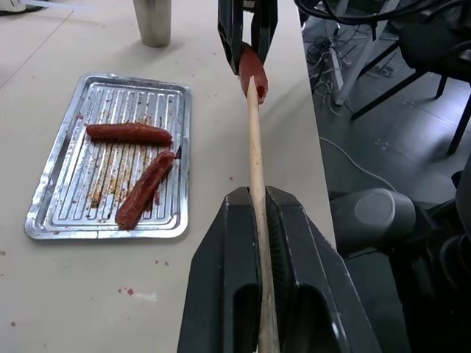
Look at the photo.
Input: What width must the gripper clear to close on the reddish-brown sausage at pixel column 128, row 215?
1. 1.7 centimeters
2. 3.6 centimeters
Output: 1
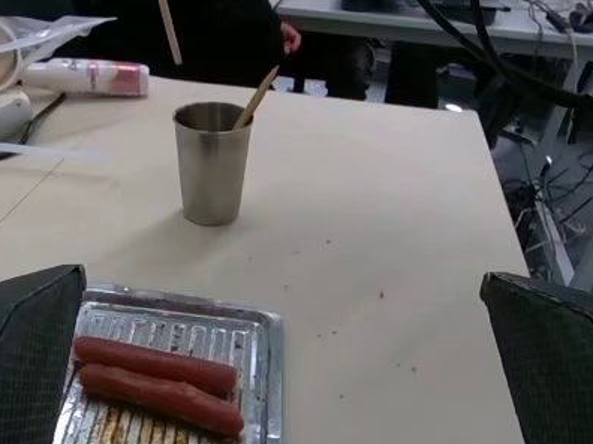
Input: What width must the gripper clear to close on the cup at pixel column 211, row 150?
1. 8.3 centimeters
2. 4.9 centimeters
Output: 2
